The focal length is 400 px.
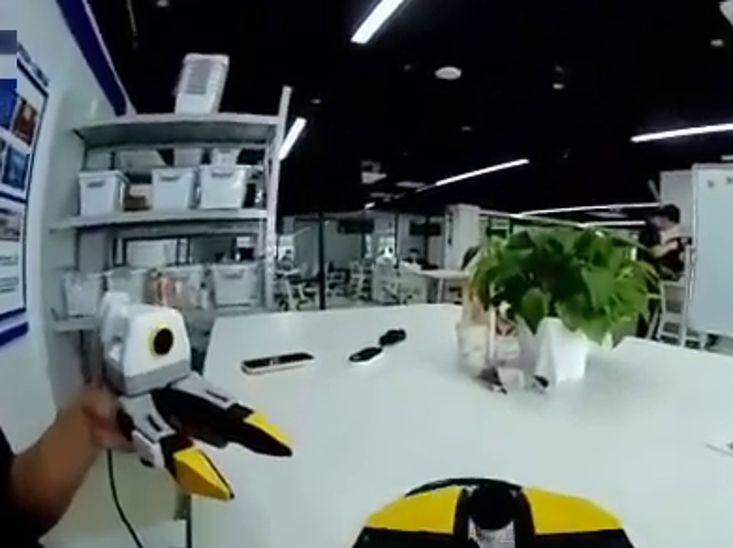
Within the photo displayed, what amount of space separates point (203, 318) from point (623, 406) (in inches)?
81.97

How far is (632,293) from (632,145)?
4519 millimetres

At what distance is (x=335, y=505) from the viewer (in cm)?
34.2

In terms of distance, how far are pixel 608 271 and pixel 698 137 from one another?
13.782 ft

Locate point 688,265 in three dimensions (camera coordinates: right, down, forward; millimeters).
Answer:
(1098, -57, 1042)

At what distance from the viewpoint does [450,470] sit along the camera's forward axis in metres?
0.400

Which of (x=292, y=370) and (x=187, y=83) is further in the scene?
(x=187, y=83)

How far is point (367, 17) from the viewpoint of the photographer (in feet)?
8.256

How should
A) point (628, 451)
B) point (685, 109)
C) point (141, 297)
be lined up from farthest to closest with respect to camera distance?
point (685, 109) > point (141, 297) > point (628, 451)

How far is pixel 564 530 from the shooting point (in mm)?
67

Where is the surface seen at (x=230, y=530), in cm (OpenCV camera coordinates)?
(-14.4, 22.6, 29.8)

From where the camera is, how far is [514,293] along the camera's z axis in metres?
0.687

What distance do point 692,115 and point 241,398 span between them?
13.822 ft

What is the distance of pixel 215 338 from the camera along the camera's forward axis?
1.212 metres

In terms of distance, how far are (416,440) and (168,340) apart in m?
0.336

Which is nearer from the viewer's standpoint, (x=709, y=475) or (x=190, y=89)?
(x=709, y=475)

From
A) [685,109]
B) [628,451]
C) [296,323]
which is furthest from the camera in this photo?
[685,109]

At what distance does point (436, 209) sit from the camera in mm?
5910

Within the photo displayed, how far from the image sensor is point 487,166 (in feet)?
17.056

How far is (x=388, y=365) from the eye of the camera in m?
0.866

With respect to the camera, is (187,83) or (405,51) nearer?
(187,83)

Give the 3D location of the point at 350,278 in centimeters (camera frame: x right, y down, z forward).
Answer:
(-23.5, 6.6, 582.9)

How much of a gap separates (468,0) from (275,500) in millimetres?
2870
